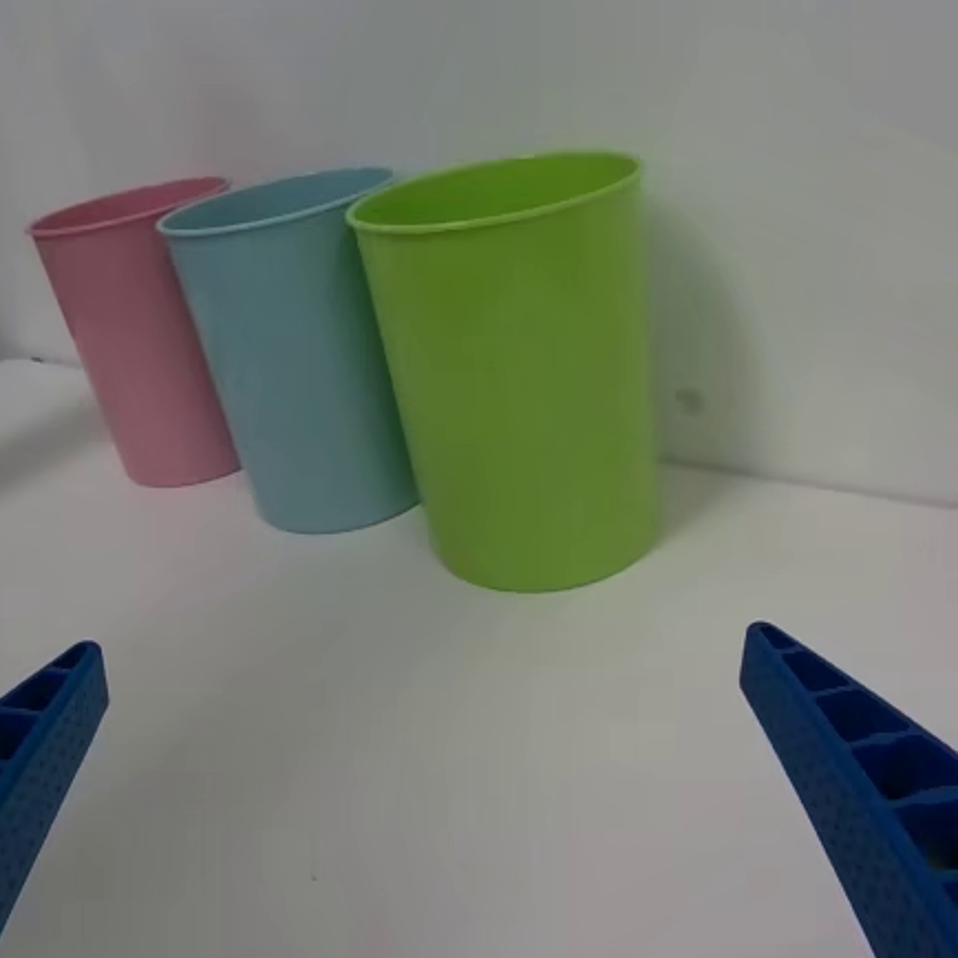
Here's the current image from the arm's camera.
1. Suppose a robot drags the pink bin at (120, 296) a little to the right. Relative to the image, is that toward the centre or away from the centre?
Toward the centre
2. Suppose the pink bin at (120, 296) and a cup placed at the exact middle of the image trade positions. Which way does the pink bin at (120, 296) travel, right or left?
Right
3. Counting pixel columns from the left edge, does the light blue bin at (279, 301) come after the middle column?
No
